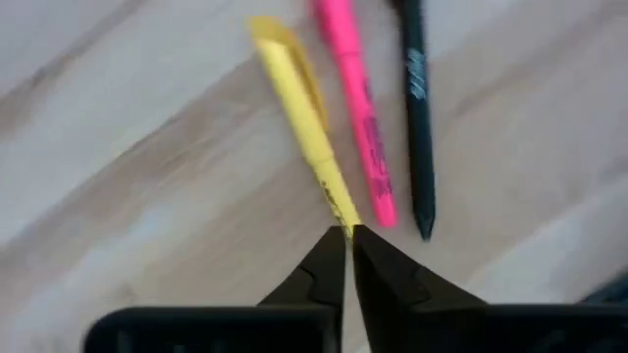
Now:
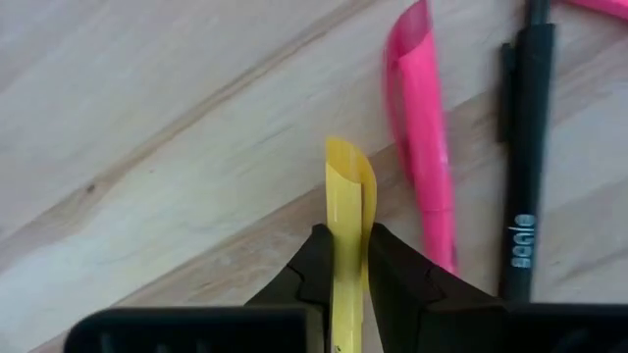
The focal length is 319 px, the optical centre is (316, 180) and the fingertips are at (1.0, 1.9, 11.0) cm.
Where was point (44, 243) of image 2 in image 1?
out of view
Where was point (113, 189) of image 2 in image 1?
[62, 77]
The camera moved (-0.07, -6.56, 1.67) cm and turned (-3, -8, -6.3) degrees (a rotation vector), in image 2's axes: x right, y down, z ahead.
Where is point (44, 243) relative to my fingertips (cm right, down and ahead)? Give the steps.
In image 1: out of view, so can't triangulate
Depth by eye ≈ 14.2 cm
Right of the camera ≈ -12.3 cm
Down from the camera ≈ 2.9 cm
Offset = (right, down, depth) − fingertips = (-12.3, 2.9, 14.2) − (1.0, 1.9, 11.0) = (-13.3, 1.0, 3.2) cm
Would closing now pinch that exact spot? no
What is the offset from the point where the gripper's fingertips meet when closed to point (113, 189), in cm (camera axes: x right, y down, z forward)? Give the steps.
In image 1: (62, 77)
Lens distortion: small
Without the rotation = (62, 77) rotated by (3, 8, 6.3) degrees = (136, 45)
Shift in y = 45 − 189 = -144 px
Pixels from centre = 45 − 180 = -135 px
Depth = (focal length × move down − pixels from centre × move ahead) / shift = (319 × (-6.56) − (-135) × 1.67) / (-144) = (-2092.64 − (-225.45)) / (-144) = -1867.19 / (-144) = 13.0 cm
Right of the camera = (x − centre x) × depth / focal length = (113 − 316) × 13.0 / 319 = -8.3 cm
Down from the camera = (y − centre y) × depth / focal length = (189 − 180) × 13.0 / 319 = 0.4 cm
Offset = (right, down, depth) − fingertips = (-8.3, 0.4, 13.0) − (1.0, 1.9, 11.0) = (-9.3, -1.5, 2.0) cm
Would closing now pinch that exact spot? no
